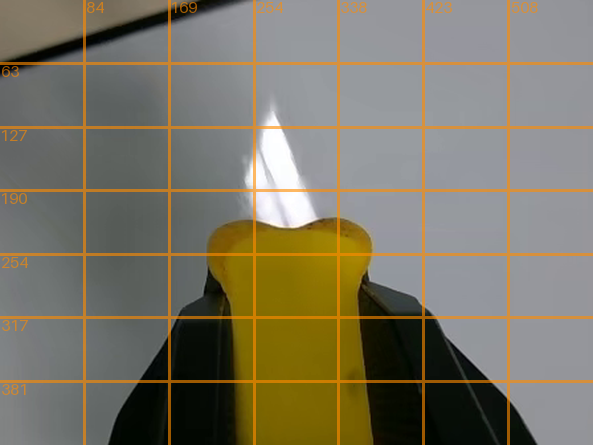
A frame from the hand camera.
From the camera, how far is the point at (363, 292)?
The camera is 3.7 in from the point at (363, 292).

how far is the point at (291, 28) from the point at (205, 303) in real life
Looks like 4.4 in.

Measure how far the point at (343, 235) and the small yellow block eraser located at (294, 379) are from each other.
The distance is about 1.2 in.

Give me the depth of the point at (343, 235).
Close to 4.1 in.

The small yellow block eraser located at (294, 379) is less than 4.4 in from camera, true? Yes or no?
yes

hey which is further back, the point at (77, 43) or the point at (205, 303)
Probably the point at (77, 43).

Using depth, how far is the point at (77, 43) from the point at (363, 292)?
About 5.0 in, straight-line.

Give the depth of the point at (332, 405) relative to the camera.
The camera is 3.3 in from the point at (332, 405).

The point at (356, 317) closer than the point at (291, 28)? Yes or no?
yes

